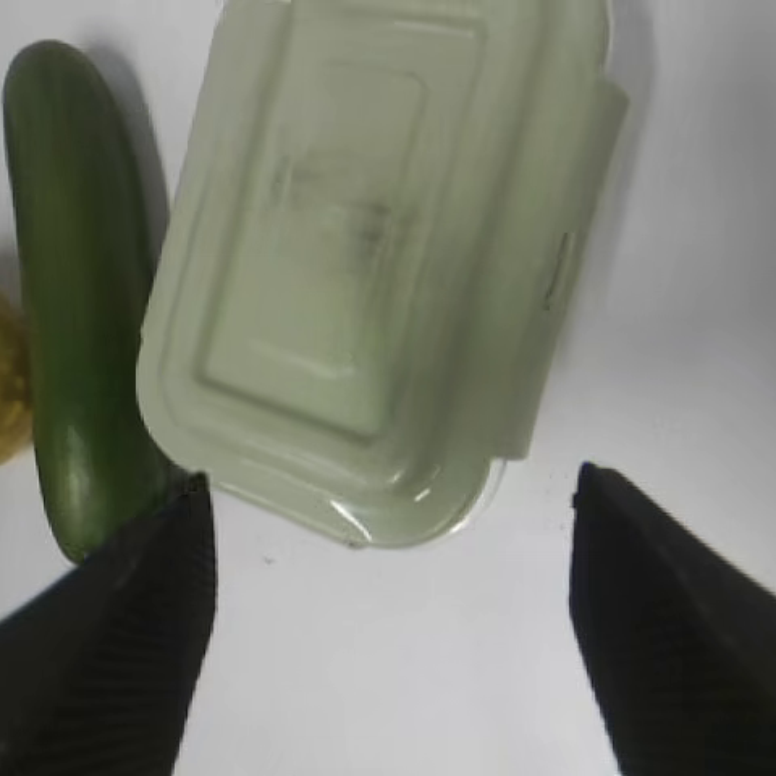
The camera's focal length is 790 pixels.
Work out the vector from the gripper's fingertips to the cucumber, giving x, y, z in inches along the camera axes x right, y down, z forward.
=> (-4.0, -1.9, 5.4)
